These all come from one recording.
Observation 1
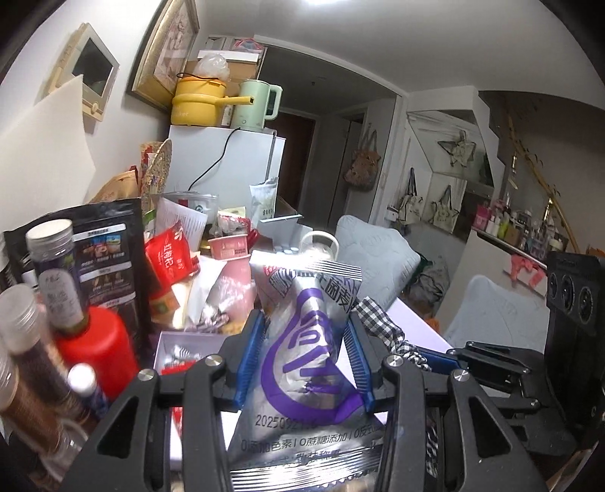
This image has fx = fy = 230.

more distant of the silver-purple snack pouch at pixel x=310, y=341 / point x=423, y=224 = Point x=423, y=224
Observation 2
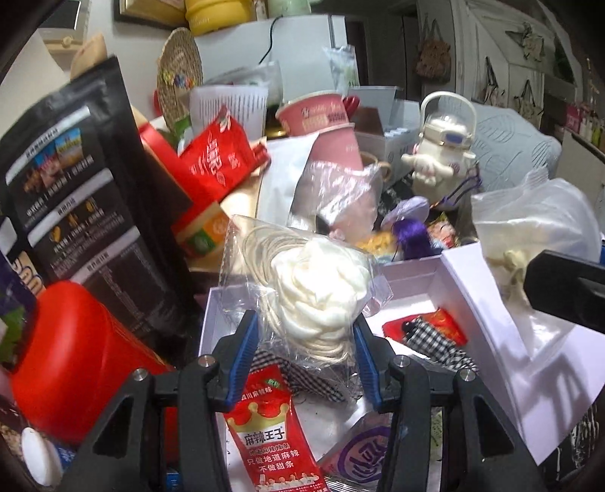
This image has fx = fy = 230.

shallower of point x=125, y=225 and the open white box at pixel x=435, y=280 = Point x=125, y=225
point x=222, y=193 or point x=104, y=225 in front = Point x=104, y=225
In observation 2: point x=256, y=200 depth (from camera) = 23 cm
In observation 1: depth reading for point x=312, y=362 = 7 cm
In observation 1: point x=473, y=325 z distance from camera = 52 cm
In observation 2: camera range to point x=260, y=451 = 12 cm
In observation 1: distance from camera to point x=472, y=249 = 141 cm
